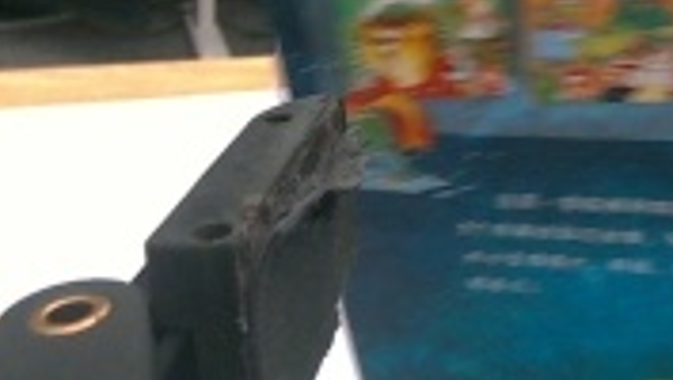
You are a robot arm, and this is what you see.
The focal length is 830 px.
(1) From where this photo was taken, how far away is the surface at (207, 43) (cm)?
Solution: Depth: 187 centimeters.
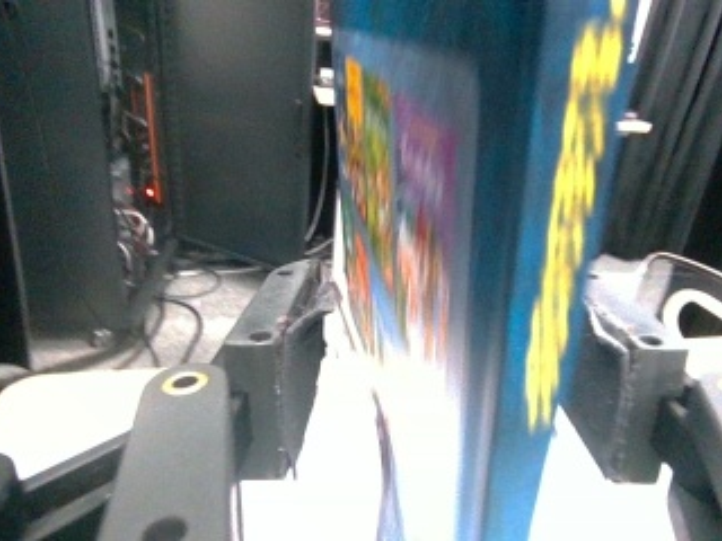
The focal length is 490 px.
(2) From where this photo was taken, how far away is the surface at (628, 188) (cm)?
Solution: Depth: 228 centimeters.
